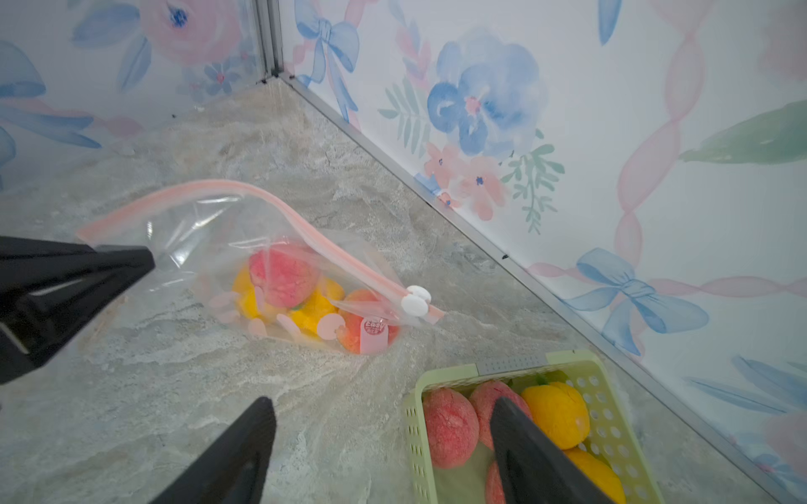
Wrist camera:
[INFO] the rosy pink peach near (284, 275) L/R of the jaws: Left.
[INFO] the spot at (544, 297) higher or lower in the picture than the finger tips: Higher.
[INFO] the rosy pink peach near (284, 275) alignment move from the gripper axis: Left: 3.5 inches and down: 1.4 inches.
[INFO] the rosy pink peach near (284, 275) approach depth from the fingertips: 5.7 inches.
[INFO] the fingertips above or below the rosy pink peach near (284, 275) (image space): Below.
